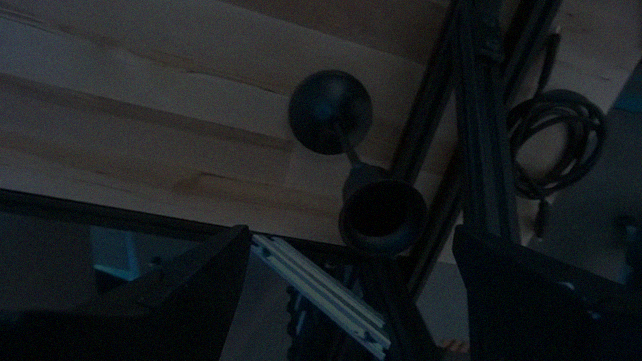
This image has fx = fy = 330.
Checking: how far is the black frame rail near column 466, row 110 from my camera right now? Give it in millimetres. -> Approx. 209 mm
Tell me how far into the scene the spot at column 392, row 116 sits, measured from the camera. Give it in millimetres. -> Approx. 298 mm
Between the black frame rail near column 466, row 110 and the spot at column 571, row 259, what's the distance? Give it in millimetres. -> Approx. 1722 mm
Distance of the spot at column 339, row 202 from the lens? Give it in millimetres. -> Approx. 329 mm
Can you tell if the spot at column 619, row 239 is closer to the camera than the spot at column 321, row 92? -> Nope
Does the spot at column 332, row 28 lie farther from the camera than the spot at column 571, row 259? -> Nope
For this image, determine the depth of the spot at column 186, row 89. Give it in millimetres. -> Approx. 260 mm
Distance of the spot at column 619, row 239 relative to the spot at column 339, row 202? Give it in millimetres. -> Approx. 1805 mm
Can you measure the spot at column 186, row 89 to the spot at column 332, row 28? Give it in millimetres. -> Approx. 127 mm
